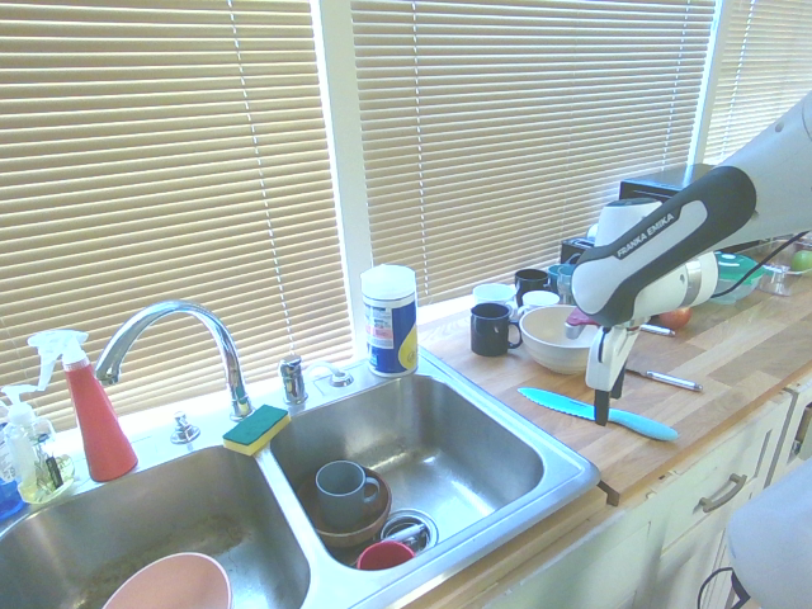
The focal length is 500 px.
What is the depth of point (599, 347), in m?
0.690
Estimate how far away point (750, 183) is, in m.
0.439
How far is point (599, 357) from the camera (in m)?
0.696
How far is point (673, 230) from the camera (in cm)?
49.8
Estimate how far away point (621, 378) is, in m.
0.845
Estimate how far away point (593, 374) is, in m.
0.715
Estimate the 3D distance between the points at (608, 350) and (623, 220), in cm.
17.9
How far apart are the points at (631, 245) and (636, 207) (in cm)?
14.6
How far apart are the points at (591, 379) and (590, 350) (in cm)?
4.4
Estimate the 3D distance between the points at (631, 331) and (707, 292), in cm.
14.4
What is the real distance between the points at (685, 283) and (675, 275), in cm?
1.8
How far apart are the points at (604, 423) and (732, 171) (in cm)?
46.1
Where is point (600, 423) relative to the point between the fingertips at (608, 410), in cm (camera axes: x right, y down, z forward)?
-2.7, 1.2, -3.8
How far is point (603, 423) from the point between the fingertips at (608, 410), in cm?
4.9
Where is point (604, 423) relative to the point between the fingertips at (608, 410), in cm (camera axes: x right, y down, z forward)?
-2.3, 1.1, -4.2
